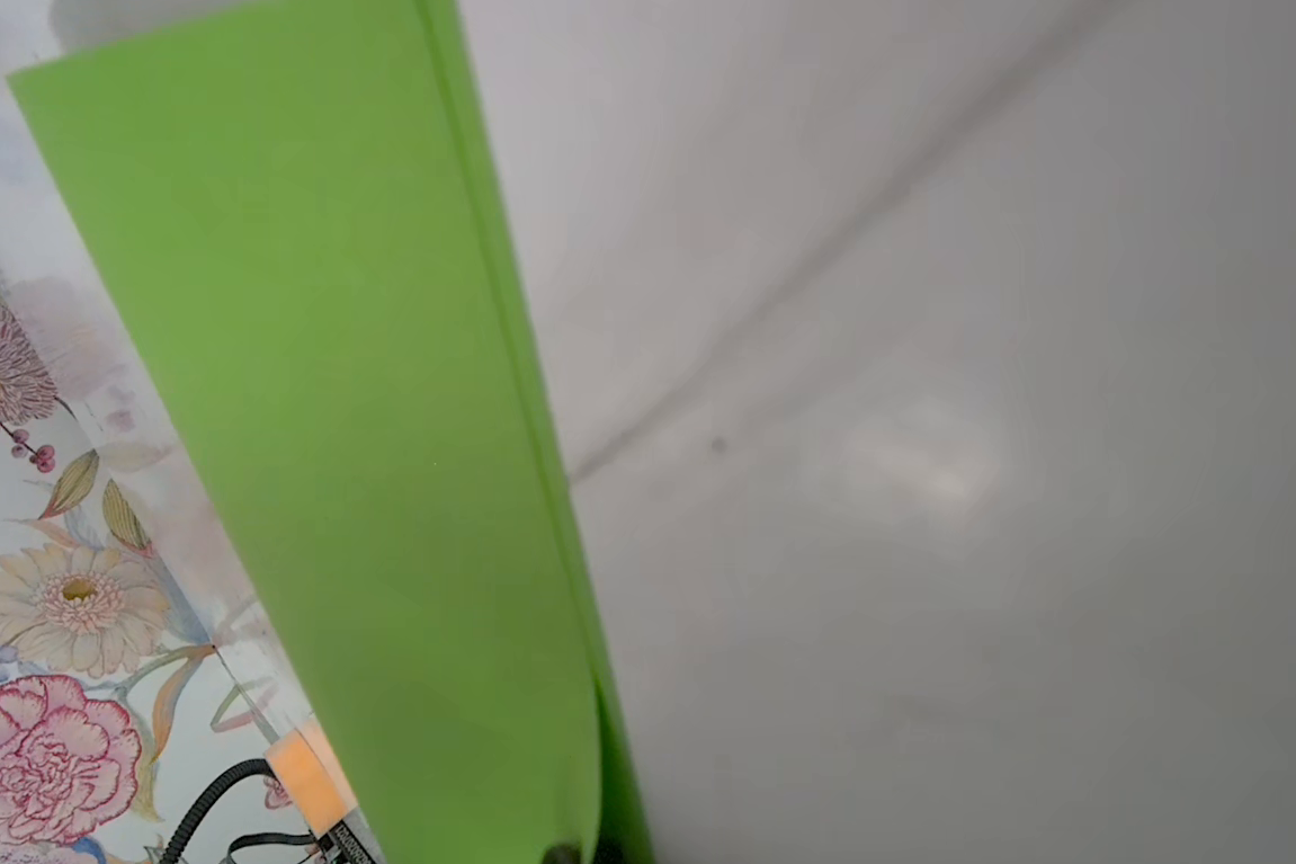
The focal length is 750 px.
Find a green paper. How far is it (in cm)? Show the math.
Position in the image: (269, 157)
Endpoints: (222, 13), (596, 840)
Size in the image = sqrt((596 - 222)^2 + (840 - 13)^2) = 908 px
Actual size: about 8.3 cm
Depth = focal length * actual size / size in the image = 750 * 8.3 / 908 = 6.9 cm
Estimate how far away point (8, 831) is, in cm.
62.2
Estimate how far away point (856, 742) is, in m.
0.05
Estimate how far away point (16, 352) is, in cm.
58.0
